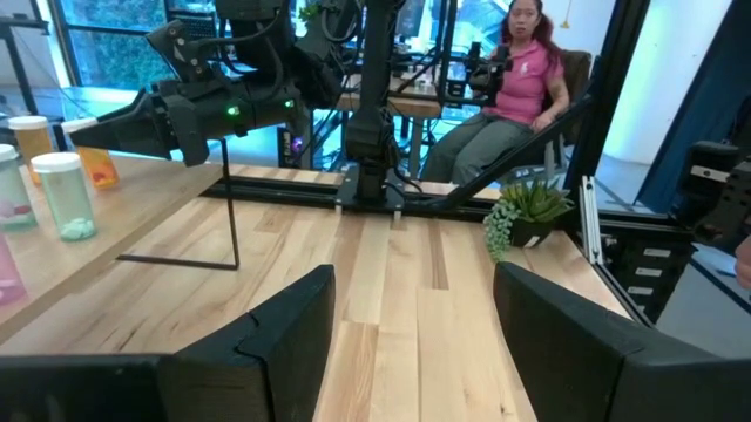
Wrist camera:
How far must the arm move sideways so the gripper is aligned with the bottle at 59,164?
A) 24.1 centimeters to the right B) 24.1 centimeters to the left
B) 24.1 centimeters to the left
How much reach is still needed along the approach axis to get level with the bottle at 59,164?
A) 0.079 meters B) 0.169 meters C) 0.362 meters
B) 0.169 meters
